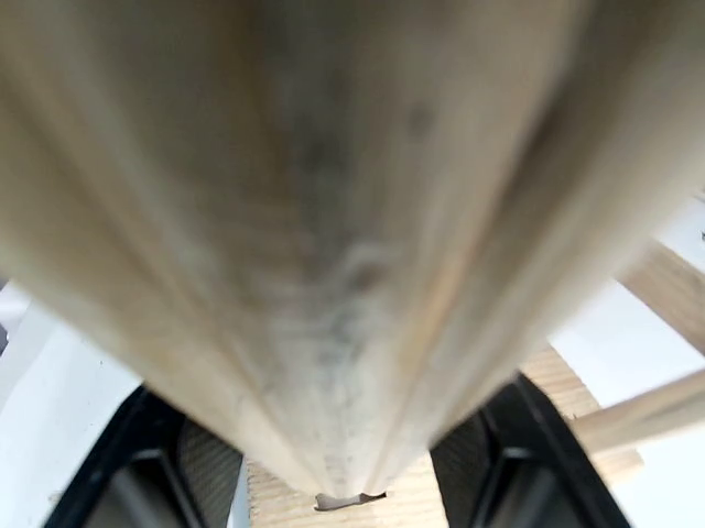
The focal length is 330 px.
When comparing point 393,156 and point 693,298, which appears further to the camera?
point 693,298

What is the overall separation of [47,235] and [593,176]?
7.4 centimetres

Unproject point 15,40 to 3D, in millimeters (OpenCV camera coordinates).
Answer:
(-39, -28, 37)

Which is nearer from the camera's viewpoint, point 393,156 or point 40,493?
point 393,156

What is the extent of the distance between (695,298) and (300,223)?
0.621 feet

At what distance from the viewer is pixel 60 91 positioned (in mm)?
39

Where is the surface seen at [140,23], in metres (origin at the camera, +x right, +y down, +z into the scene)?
(-0.024, -0.030, 0.038)

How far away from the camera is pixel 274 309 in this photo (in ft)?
0.18

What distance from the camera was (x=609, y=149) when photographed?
0.04 meters

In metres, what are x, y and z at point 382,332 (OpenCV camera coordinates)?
(0.006, 0.009, 0.057)

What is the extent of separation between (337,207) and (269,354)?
3.0cm

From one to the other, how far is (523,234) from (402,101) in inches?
1.03

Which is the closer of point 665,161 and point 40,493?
point 665,161

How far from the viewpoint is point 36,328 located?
0.748 ft

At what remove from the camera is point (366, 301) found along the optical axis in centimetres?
5.4

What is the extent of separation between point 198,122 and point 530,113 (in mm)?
42

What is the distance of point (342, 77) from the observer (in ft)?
0.13

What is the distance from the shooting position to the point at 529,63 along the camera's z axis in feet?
0.13

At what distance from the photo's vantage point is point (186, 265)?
5.3cm

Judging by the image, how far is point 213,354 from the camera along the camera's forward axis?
6.2 centimetres
